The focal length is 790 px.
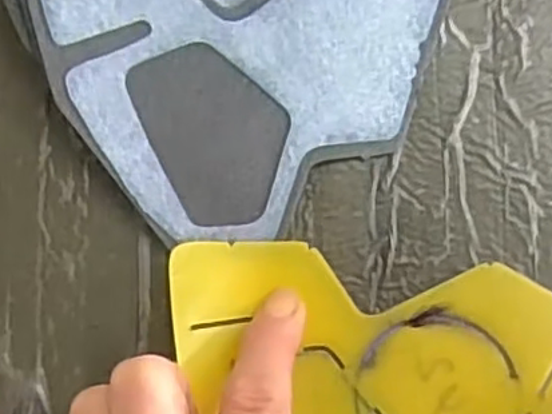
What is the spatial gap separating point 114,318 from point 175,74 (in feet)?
0.261

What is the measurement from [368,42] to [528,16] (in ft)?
0.175

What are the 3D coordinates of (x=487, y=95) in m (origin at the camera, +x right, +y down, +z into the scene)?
(0.067, -0.035, 0.260)

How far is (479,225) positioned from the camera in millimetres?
252

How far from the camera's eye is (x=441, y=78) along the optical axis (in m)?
0.260

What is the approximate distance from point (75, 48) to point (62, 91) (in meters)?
0.014

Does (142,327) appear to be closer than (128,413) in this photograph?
No

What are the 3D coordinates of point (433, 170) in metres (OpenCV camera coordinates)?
(0.050, -0.011, 0.255)

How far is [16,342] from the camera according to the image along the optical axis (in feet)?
0.806

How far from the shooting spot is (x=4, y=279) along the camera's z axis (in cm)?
25.0

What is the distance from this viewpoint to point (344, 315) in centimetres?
24.5

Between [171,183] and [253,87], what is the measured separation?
0.130 feet

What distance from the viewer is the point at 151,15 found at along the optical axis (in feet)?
0.818

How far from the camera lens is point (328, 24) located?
252mm

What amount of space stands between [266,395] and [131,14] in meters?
0.125

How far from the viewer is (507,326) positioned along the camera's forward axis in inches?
9.54

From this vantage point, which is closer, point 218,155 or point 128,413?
point 128,413

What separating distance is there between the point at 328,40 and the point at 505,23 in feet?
0.192

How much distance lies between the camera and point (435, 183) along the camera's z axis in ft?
0.835

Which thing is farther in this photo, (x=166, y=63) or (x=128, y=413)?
(x=166, y=63)

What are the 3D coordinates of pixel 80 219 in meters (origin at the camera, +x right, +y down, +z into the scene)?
(-0.063, 0.004, 0.252)
